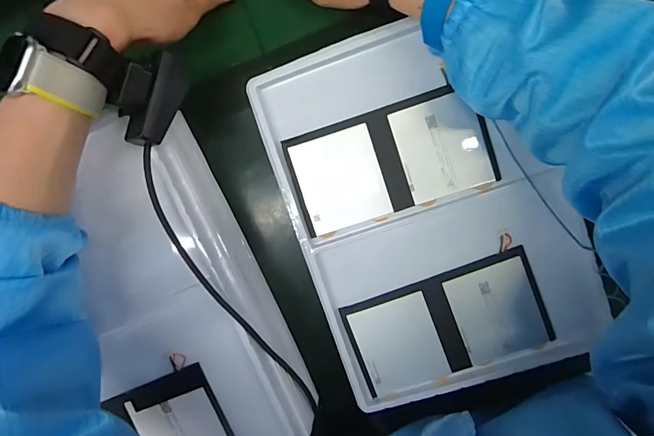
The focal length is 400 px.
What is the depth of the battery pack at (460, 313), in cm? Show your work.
Edges: (355, 356), (539, 291)
True size ≈ 17.9 cm
Apparent size = √((539 − 355)² + (356 − 291)²) = 195 px
Distance = focal length × true size / apparent size = 400 × 17.9 / 195 = 36.7 cm
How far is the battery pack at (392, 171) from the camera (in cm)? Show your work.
Edges: (296, 193), (486, 129)
True size ≈ 17.8 cm
Apparent size = √((486 − 296)² + (193 − 129)²) = 200 px
Distance = focal length × true size / apparent size = 400 × 17.8 / 200 = 35.6 cm
